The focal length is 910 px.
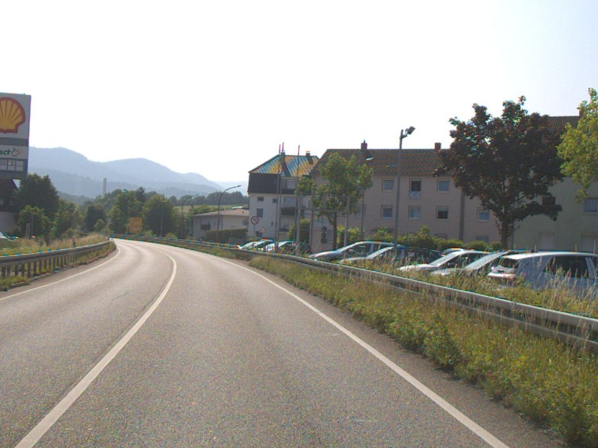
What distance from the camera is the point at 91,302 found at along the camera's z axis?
2119 centimetres

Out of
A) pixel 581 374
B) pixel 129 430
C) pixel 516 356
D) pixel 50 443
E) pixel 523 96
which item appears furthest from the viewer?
pixel 523 96

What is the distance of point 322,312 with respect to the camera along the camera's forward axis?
19.0 meters

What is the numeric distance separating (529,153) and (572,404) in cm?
4683

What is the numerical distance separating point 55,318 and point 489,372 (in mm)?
9800

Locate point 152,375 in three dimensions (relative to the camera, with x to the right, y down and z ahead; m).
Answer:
(-1.63, 1.61, 10.05)

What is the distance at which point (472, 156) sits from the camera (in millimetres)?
48295

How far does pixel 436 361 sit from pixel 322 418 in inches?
158

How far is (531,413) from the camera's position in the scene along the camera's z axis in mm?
8071

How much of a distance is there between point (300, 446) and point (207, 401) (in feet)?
6.54

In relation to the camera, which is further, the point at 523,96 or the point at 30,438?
the point at 523,96

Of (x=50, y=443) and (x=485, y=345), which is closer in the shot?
(x=50, y=443)

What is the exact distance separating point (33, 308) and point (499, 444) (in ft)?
45.7

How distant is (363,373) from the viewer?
34.8 ft

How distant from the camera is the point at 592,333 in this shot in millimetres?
8878

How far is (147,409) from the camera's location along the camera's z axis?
8.15m

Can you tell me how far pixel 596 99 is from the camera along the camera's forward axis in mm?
44641

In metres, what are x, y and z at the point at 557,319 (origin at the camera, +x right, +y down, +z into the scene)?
(2.50, 0.89, 8.93)

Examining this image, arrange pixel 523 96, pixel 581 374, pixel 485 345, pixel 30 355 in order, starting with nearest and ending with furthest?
pixel 581 374, pixel 485 345, pixel 30 355, pixel 523 96

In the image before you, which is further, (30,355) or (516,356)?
(30,355)

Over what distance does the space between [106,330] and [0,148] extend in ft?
82.8

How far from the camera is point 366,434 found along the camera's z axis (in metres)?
7.22

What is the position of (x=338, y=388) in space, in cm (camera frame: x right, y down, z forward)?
(41, 162, 945)
